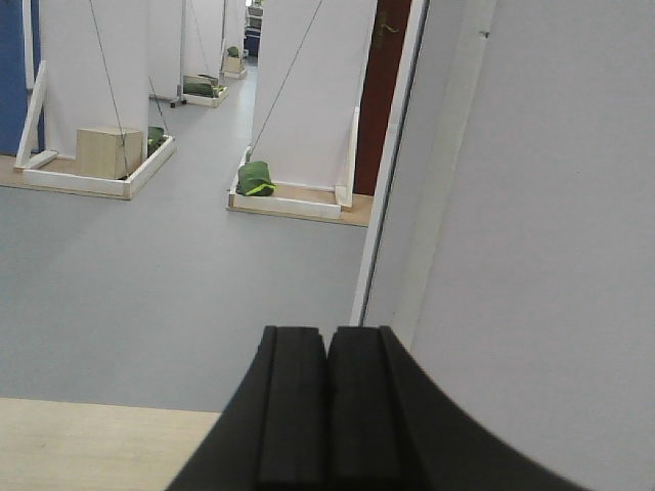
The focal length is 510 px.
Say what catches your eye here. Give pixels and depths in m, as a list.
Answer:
- white panel (543, 236): 0.552 m
- grey floor (155, 267): 2.024 m

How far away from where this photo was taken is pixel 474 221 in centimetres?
53.7

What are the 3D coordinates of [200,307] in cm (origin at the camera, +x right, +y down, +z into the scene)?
(-45.4, 27.9, 182.2)

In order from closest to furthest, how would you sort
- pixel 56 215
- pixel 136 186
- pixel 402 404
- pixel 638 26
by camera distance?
1. pixel 402 404
2. pixel 638 26
3. pixel 56 215
4. pixel 136 186

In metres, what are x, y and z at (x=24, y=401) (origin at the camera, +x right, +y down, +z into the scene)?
(-0.755, 0.430, 1.278)

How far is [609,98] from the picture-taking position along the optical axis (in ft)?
1.646

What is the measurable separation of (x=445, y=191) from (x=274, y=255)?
5.904 ft

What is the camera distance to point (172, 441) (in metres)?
1.236

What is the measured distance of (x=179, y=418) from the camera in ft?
4.287

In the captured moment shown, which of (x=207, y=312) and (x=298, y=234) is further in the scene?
(x=298, y=234)

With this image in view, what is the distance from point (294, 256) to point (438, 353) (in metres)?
1.715

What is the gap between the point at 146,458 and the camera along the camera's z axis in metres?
1.176

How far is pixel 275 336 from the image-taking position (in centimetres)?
10.6

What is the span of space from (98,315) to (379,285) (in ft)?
4.624

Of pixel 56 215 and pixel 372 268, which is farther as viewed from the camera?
pixel 56 215

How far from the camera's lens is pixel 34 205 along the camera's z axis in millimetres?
2391

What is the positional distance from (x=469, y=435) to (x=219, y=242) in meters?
2.289

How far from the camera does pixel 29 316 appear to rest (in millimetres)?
1618
